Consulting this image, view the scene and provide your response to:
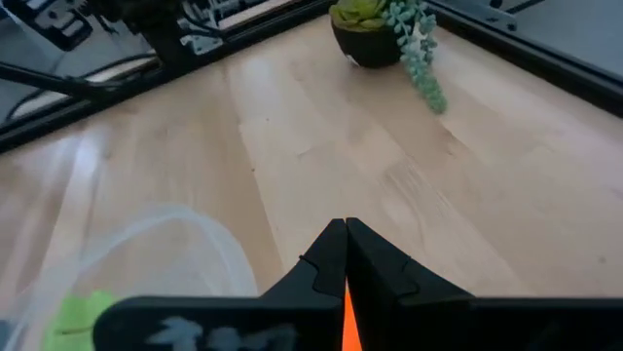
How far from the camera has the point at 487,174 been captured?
253mm

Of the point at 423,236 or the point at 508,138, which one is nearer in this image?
the point at 423,236

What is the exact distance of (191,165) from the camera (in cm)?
36.2

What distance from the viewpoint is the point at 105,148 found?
0.438 metres

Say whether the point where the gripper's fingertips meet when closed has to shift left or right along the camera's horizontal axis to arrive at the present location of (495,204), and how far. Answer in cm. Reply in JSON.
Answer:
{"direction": "right", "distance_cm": 12.7}

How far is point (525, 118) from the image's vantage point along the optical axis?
0.918 ft

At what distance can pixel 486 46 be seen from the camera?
0.363m

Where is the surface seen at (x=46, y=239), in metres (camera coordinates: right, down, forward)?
(-0.294, 0.069, 0.342)

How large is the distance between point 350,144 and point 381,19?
14.8cm

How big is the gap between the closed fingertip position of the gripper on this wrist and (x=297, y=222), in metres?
0.165

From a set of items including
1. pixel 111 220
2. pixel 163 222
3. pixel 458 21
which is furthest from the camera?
pixel 458 21

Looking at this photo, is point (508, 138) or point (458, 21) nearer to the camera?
point (508, 138)

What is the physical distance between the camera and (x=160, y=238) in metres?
0.299

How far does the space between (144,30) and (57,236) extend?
322 mm

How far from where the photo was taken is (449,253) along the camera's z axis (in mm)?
219

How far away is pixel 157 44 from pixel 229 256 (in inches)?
15.88

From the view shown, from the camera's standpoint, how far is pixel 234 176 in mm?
329

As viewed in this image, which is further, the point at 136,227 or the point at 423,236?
the point at 136,227

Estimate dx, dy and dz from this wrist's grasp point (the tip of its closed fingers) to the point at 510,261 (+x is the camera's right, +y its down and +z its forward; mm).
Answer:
(120, 37, 96)

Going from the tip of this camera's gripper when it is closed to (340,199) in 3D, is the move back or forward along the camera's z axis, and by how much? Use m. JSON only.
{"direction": "forward", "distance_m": 0.166}

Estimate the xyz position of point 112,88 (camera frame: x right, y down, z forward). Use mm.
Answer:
(-331, -146, 515)

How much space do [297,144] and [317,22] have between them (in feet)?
0.968

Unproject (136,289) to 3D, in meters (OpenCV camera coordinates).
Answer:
(-0.151, 0.096, 0.268)

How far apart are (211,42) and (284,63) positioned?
0.520ft

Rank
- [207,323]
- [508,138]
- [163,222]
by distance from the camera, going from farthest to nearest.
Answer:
[163,222], [508,138], [207,323]

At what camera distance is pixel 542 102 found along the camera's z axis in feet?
0.939

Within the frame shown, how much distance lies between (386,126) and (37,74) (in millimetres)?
522
